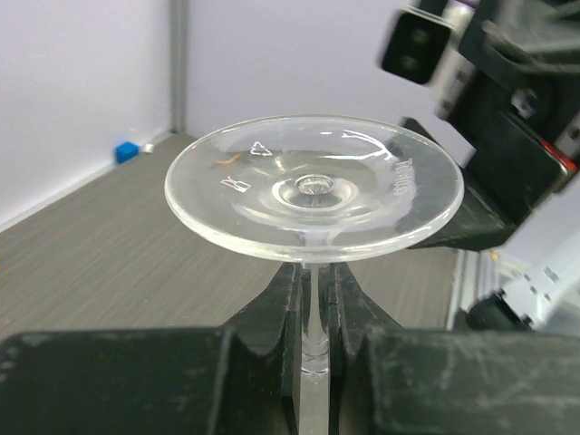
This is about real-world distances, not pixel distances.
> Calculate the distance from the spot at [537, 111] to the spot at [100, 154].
807 millimeters.
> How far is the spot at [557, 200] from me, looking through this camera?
691 millimeters.
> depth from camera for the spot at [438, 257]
782 millimeters.
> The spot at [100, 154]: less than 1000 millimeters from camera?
Yes.
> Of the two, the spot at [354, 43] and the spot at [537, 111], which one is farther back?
The spot at [354, 43].
